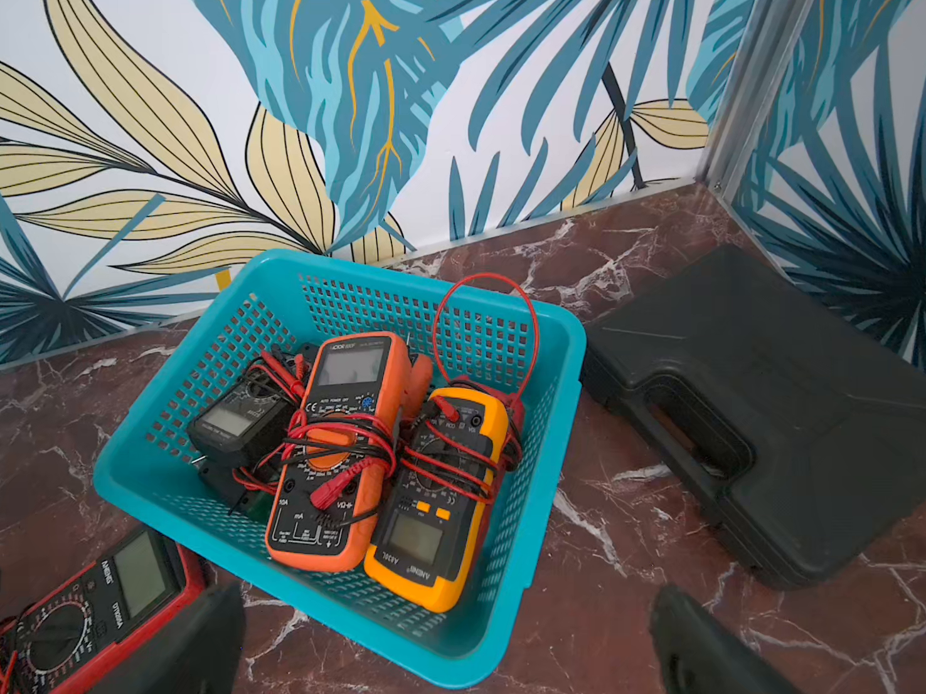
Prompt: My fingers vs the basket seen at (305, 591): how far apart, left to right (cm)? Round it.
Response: My estimate is 9 cm to the left.

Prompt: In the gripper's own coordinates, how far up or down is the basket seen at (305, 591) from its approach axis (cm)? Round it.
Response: Go 15 cm down.

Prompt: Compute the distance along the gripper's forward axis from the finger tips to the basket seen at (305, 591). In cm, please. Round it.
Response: The basket seen at (305, 591) is 12 cm ahead.

